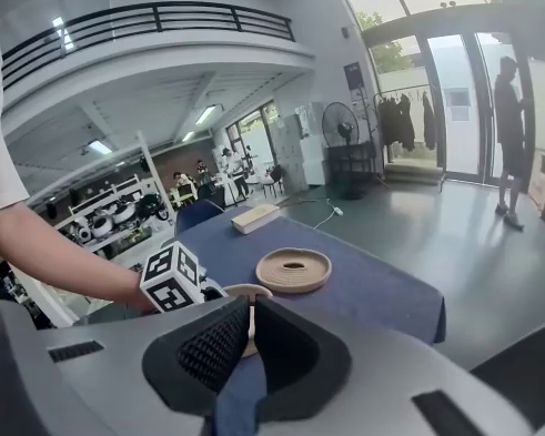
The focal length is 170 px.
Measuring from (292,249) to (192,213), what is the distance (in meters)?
1.088

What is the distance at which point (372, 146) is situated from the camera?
2.645 m

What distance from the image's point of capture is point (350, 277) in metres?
0.446

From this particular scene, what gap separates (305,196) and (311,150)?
1.067 metres

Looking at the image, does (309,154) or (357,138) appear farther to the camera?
(309,154)

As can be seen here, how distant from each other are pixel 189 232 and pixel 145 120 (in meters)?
3.884

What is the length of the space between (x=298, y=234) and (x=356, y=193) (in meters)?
2.529

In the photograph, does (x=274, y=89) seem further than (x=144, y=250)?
Yes

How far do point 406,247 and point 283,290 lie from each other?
167.9 cm

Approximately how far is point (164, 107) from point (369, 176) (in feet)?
14.932

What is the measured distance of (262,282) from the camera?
0.482m

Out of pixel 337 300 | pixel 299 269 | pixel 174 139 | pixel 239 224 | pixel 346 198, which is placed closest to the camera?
pixel 337 300

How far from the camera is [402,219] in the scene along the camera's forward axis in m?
1.862

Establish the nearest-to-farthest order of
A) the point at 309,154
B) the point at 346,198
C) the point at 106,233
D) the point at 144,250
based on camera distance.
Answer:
the point at 106,233 → the point at 144,250 → the point at 346,198 → the point at 309,154

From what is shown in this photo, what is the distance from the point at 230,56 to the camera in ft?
5.767

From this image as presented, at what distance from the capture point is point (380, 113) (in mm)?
2437

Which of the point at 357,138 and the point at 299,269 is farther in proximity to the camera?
the point at 357,138

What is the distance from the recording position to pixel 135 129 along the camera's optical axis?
118.47 inches

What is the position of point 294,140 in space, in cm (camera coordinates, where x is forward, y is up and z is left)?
(370.1, 181.7, -54.8)

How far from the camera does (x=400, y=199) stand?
2.274 m

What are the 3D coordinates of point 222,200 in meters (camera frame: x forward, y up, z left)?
(2.417, 0.265, 0.748)

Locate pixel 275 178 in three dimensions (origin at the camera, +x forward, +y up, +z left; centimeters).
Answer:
(443.0, 107.6, -9.9)

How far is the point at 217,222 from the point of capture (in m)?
1.027
